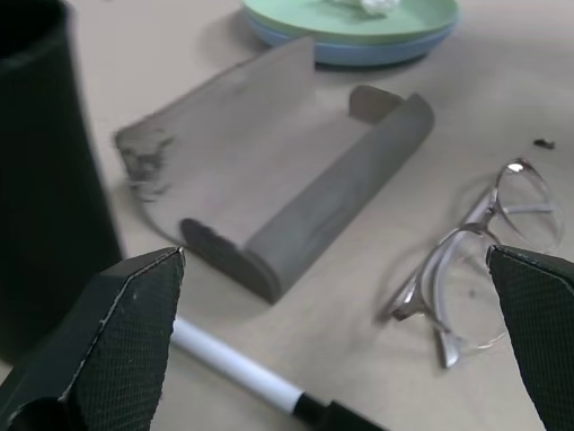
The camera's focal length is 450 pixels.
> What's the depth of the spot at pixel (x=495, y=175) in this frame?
The z-distance from the camera to the spot at pixel (x=495, y=175) is 257 mm.
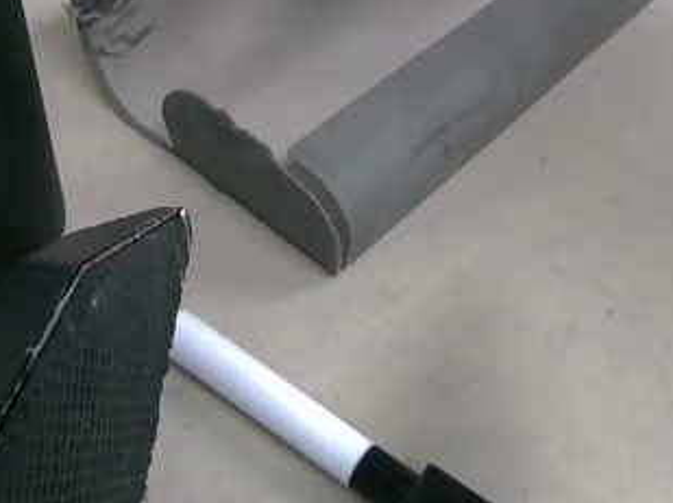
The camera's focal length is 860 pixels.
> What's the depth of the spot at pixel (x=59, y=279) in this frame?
The z-distance from the camera to the spot at pixel (x=59, y=279) is 76 mm.
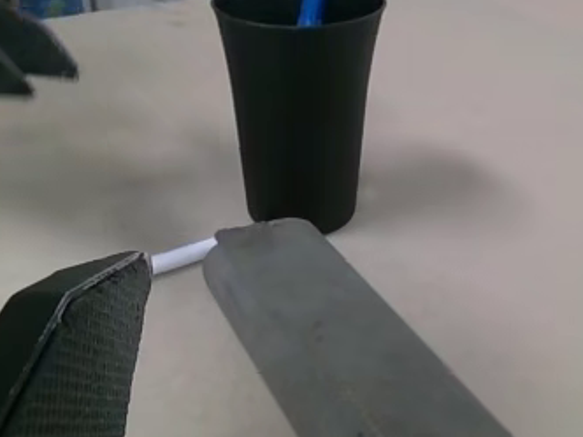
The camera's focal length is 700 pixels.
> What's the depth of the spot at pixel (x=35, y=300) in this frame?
The z-distance from the camera to the spot at pixel (x=35, y=300) is 77 mm.
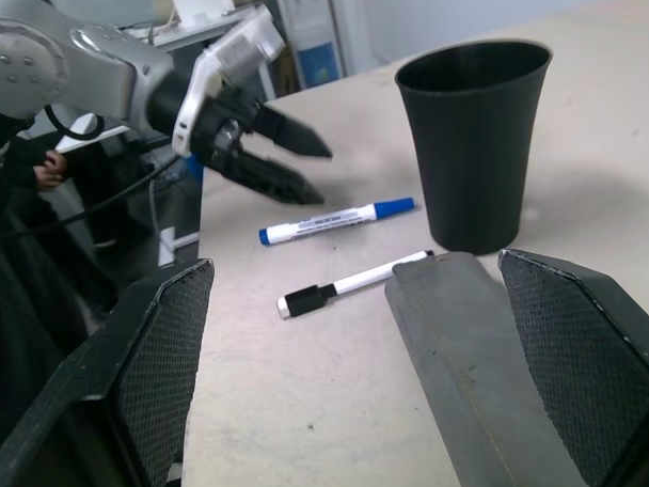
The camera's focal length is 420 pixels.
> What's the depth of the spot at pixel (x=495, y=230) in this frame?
The z-distance from the camera to the spot at pixel (x=495, y=230) is 278 mm.
